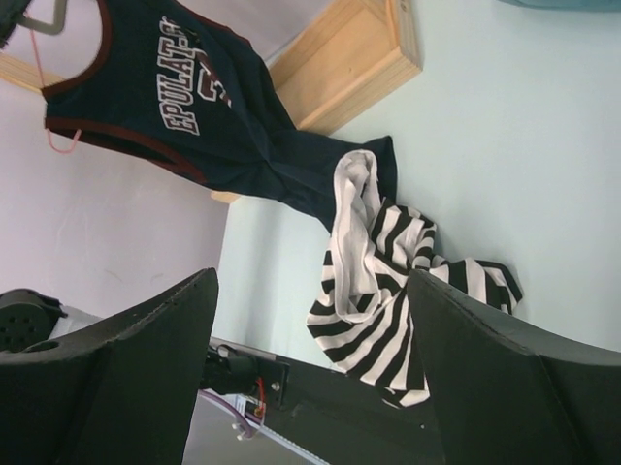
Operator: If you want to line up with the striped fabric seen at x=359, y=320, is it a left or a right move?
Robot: I'd say right.
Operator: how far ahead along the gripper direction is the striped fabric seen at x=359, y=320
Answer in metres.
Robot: Roughly 0.143 metres ahead of the tips.
